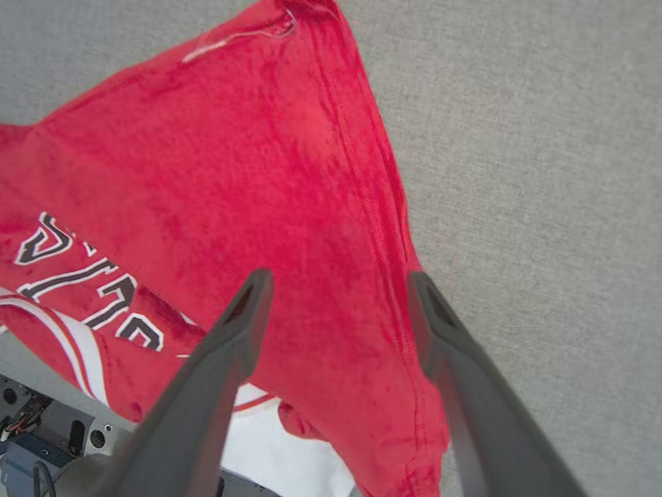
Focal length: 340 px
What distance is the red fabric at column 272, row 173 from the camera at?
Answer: 185mm
